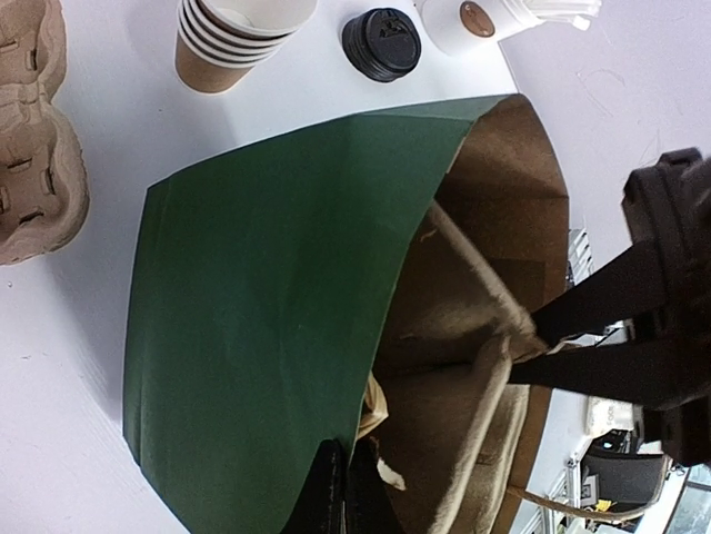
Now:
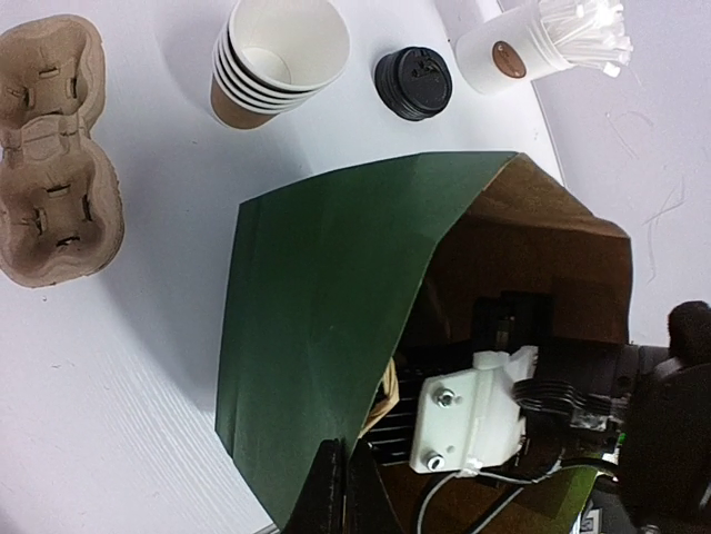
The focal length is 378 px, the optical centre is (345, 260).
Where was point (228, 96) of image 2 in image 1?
[193, 51]
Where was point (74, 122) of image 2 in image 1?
[35, 90]
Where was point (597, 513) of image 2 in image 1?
[593, 479]
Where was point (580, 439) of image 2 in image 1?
moved
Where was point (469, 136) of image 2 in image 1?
[440, 97]
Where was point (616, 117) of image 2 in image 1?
[586, 75]
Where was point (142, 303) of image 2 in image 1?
[113, 280]
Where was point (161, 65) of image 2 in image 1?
[123, 35]
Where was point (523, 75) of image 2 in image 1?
[492, 33]
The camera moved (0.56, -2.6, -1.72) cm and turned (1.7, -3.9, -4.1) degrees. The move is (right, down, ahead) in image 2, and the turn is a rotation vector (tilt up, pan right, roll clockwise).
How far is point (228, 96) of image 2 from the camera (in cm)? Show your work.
In image 1: (193, 51)
Lens distortion: too large to triangulate
Depth by eye ≈ 25.8 cm
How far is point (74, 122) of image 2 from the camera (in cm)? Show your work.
In image 1: (35, 90)
Lens distortion: too large to triangulate
Depth by eye ≈ 22.2 cm
